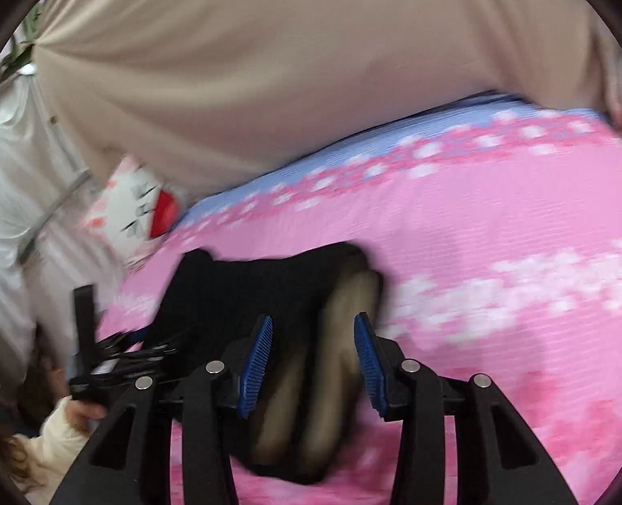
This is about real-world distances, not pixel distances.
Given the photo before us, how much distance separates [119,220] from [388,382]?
0.918 metres

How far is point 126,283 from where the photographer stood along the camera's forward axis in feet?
2.306

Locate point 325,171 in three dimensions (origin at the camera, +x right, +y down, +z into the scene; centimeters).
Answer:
(2.9, -16.2, 48.3)

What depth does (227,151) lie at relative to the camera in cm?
56.8

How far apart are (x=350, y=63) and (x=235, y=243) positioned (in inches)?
14.74

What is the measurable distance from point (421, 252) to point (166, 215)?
827 millimetres

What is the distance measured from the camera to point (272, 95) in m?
0.384

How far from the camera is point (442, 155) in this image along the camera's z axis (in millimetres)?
325

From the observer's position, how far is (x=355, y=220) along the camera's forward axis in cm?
32.0

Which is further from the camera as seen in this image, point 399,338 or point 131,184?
point 131,184

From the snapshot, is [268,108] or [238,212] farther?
[238,212]

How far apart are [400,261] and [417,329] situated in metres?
0.077

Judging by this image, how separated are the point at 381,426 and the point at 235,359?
124 millimetres

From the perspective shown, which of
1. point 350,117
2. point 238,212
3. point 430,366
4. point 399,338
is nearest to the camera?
point 430,366

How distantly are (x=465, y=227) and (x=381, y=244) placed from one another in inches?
3.74

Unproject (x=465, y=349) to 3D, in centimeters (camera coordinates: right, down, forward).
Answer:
(11.2, 7.0, 14.6)

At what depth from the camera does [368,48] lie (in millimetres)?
283

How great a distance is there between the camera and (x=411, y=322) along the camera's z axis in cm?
18.6

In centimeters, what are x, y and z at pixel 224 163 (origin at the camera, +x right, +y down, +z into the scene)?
(-23.3, -23.8, 61.3)

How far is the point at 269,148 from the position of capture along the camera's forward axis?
1.745 ft

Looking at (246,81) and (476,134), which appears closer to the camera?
(476,134)

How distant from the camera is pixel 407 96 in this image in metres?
0.355

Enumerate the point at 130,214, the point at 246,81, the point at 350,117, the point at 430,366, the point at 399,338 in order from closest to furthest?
the point at 430,366 → the point at 399,338 → the point at 246,81 → the point at 350,117 → the point at 130,214
